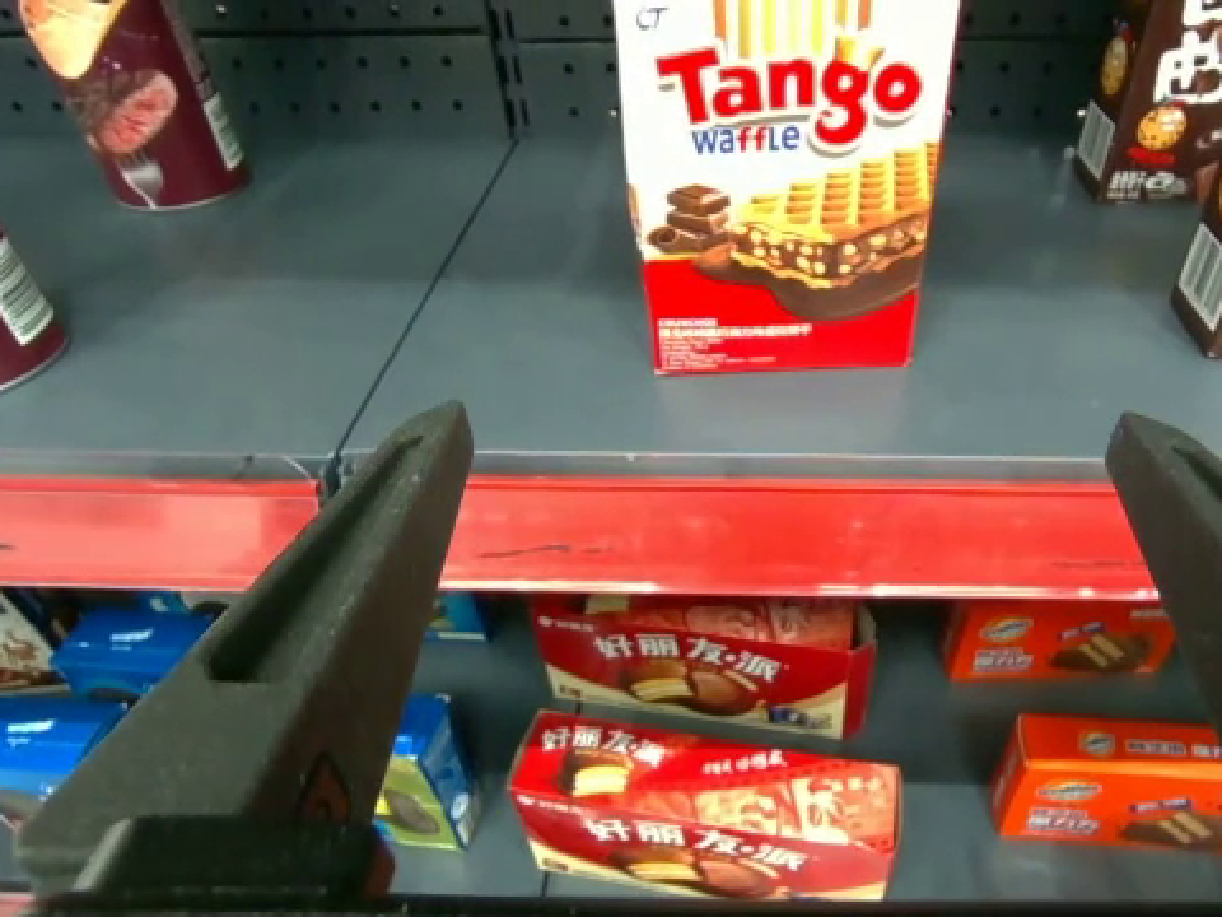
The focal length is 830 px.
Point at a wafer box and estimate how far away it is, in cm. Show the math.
Location: (787, 177)
Endpoints: (630, 188), (935, 188)
Apparent span = 935 - 630 = 305 px
True span ≈ 11.0 cm
Depth = focal length * true span / apparent span = 830 * 11.0 / 305 = 29.9 cm
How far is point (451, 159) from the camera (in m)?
0.482
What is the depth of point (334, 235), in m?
0.417
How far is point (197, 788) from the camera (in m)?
0.064
